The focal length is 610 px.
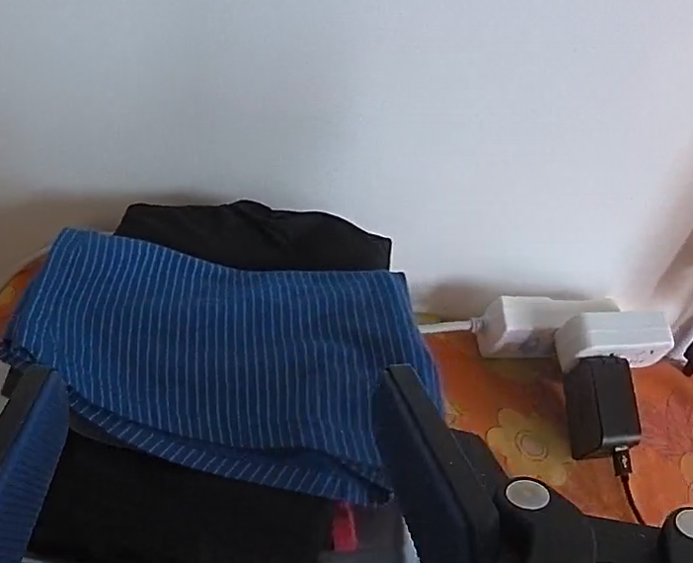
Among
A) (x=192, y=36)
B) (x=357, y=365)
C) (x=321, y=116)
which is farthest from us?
(x=321, y=116)

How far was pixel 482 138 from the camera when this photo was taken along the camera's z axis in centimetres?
39.6

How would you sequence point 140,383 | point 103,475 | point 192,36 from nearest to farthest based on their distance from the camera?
point 103,475, point 140,383, point 192,36

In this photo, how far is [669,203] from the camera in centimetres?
42.2

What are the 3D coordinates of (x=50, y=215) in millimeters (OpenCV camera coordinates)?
(-235, -50, 442)

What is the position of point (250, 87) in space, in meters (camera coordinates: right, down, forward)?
(-0.061, -0.126, 0.377)

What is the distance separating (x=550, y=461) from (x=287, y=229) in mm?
241

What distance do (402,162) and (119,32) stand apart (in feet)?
0.686

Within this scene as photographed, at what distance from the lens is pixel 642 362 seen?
17.11 inches

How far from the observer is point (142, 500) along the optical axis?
0.227 metres

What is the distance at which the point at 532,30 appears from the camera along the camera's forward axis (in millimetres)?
350

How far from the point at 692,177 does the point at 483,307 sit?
0.198 meters

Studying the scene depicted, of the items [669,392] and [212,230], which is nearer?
[212,230]

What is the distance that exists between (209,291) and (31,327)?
98 mm

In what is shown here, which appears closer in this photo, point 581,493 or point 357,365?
point 357,365

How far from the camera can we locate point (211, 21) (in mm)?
350

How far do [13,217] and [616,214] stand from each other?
1.578ft

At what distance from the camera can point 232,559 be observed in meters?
0.218

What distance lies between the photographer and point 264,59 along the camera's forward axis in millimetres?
365

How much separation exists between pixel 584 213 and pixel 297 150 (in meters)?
0.218

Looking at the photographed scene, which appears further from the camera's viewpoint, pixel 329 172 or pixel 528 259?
pixel 528 259

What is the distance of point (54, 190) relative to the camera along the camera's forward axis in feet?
1.402

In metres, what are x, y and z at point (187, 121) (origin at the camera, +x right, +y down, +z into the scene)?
(-0.107, -0.108, 0.392)
